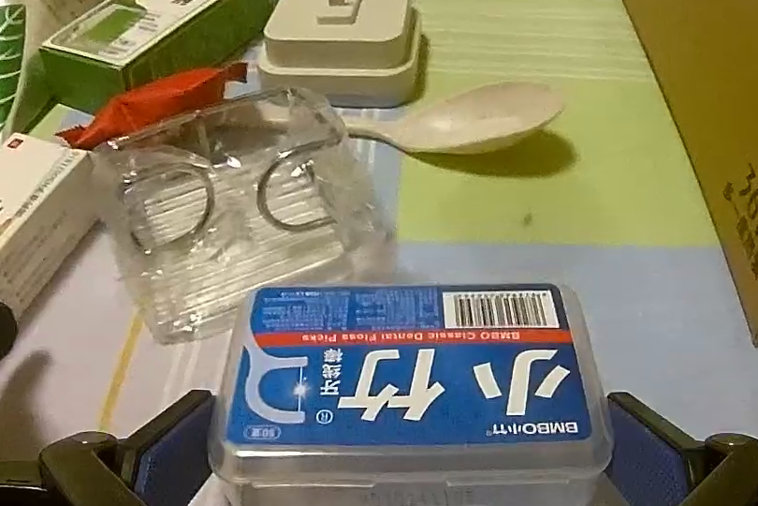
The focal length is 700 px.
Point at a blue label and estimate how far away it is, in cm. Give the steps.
Position in the image: (337, 365)
Edge pixels: (238, 368), (579, 364)
Apparent size = sqrt((579 - 238)^2 + (368 - 364)^2) = 341 px
Real size ≈ 6.7 cm
Depth = focal length * real size / apparent size = 700 * 6.7 / 341 = 13.8 cm
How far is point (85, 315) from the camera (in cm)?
20.2
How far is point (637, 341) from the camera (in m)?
0.197
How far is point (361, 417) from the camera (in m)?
0.125
